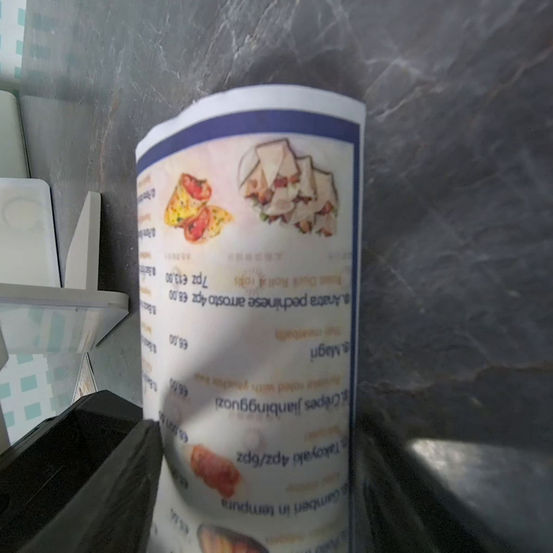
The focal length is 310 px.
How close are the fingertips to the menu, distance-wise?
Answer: 7.4 cm.
